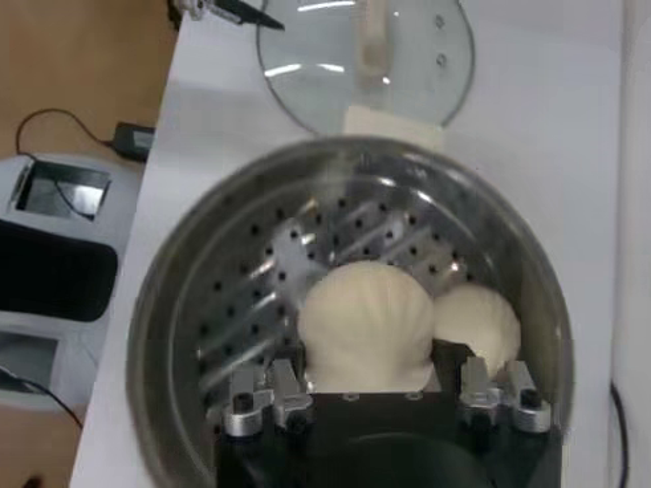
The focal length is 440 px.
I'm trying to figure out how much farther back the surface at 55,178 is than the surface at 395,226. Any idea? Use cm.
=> 69.6cm.
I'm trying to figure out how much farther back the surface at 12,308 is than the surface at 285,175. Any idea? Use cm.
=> 51.5cm.
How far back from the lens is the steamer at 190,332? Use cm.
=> 34.7cm.
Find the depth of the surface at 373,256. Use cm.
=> 36.5cm.
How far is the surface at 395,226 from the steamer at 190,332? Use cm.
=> 18.7cm.
